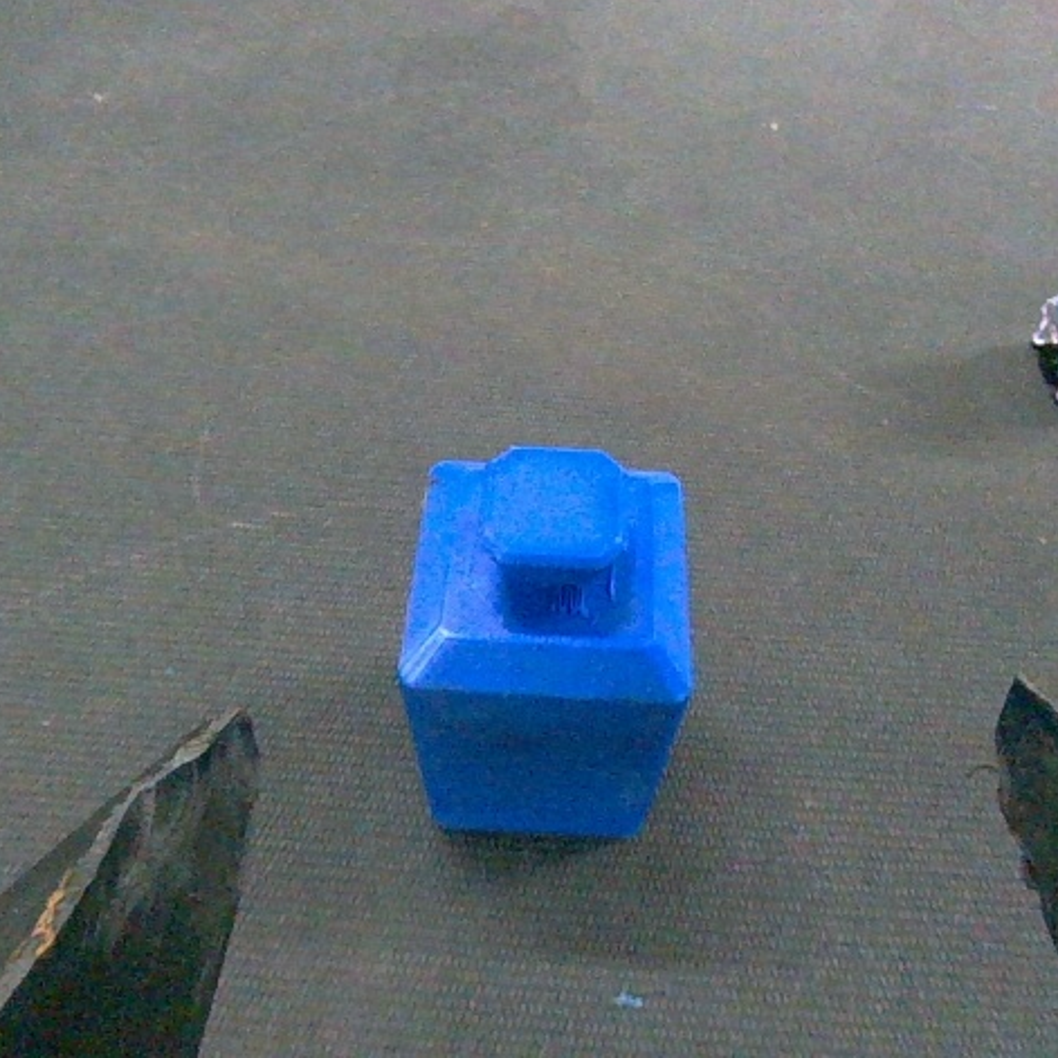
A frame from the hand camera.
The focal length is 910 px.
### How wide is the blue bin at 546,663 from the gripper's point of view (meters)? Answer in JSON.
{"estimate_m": 0.045}

